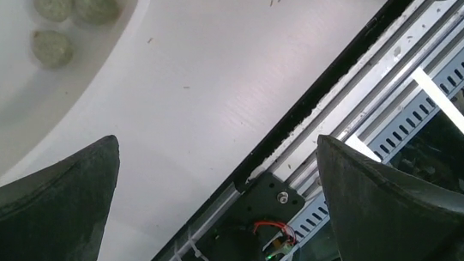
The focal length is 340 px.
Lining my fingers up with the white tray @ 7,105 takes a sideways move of 211 millimetres to the left.
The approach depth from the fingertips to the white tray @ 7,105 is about 129 millimetres.
